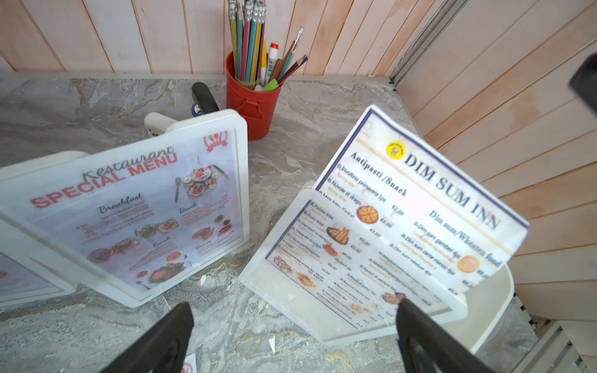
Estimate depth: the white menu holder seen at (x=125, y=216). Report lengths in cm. 16.6
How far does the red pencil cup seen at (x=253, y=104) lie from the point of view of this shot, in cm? 33.2
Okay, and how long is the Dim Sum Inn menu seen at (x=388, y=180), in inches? 5.2
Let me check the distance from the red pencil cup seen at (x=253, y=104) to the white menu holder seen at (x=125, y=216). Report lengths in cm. 23.3
